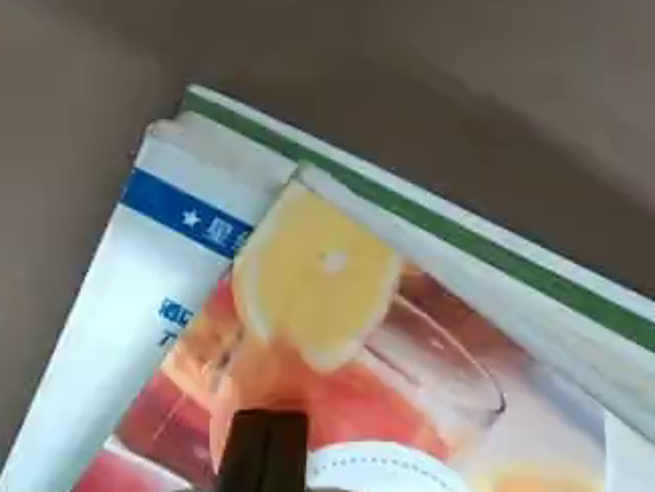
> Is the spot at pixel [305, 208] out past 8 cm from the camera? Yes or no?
Yes.
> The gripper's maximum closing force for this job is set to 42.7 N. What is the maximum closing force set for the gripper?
42.7 N
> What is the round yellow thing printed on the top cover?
a slice of lemon
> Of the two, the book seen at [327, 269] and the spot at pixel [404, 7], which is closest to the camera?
The book seen at [327, 269].
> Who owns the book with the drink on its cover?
The photo can't tell me who owns it.
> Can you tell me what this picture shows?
A few overlapping books or magazines lie on a plain brownish surface, the top one printed with a fruity drink, with a dark gripper part at the bottom edge.
